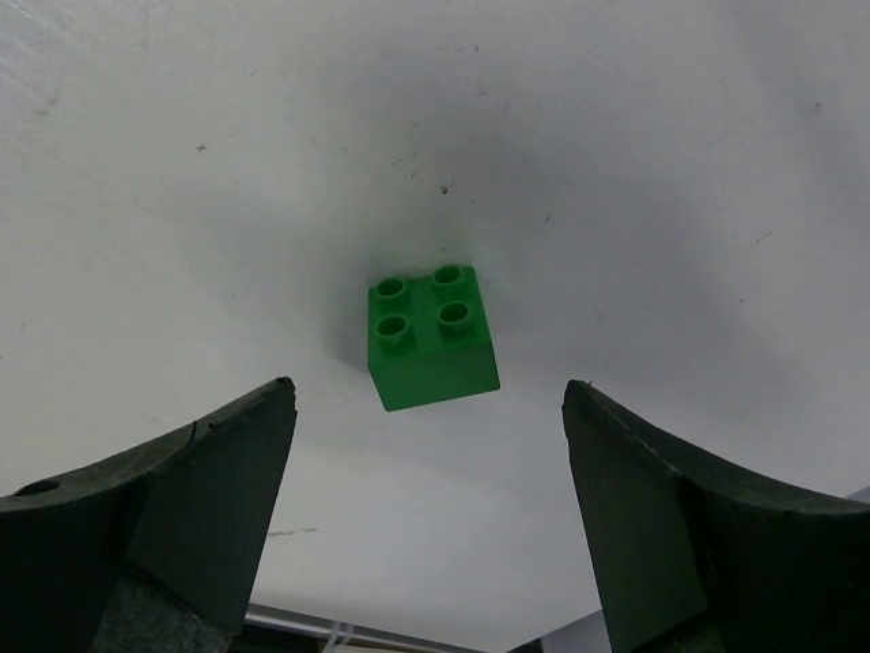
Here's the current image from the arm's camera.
Distance between end-effector fingertips and the green lego brick, in cm? No need to be exact. Digits only.
2
